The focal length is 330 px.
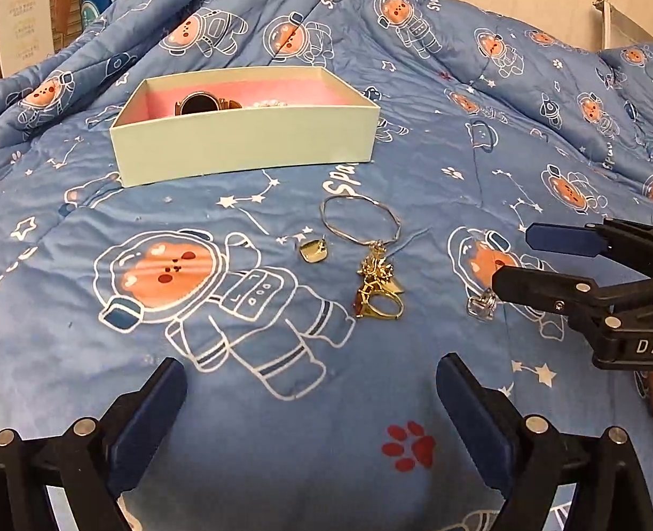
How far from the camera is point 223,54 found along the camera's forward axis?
35.0 centimetres

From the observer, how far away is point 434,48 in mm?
438

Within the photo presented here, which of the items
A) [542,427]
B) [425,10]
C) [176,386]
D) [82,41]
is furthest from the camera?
[425,10]

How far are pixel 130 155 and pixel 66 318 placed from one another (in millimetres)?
125

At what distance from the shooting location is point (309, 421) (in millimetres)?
108

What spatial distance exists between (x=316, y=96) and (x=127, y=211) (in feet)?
0.846

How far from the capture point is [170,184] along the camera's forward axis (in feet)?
0.681

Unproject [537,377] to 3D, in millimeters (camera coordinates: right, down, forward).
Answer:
(110, 57, 136)

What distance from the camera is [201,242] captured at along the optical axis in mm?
169

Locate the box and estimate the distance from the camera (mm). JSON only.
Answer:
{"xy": [243, 148], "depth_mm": 217}

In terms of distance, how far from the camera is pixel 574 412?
12.0 cm

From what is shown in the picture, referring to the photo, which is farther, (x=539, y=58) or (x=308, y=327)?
(x=539, y=58)

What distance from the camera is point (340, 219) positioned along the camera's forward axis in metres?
0.203

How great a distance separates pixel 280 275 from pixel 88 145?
9.55 inches

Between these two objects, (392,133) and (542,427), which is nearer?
(542,427)

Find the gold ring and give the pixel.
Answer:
[379,306]

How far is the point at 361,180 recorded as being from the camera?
0.240 meters

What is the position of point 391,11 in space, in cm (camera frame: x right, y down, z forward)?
(10.9, -40.5, 40.0)

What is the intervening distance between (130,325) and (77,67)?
356mm
